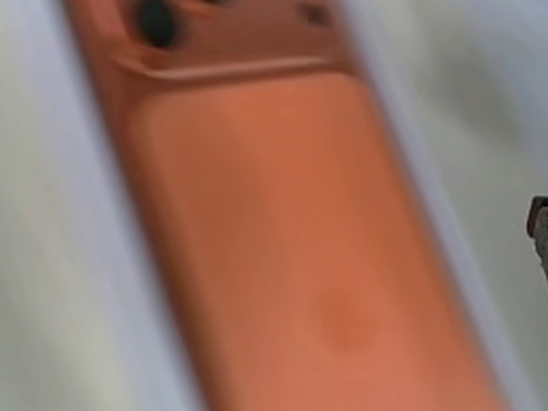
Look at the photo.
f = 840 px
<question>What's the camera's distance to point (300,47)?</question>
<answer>192 millimetres.</answer>
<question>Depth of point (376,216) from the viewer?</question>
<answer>189 millimetres.</answer>
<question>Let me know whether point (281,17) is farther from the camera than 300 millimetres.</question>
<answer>No.</answer>
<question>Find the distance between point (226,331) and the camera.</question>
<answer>151 millimetres.</answer>
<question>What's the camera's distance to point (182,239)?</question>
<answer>151 millimetres.</answer>
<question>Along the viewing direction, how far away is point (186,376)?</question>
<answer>147 millimetres.</answer>
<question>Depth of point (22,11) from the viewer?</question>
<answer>170 millimetres.</answer>
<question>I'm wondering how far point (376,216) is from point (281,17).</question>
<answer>50 millimetres.</answer>
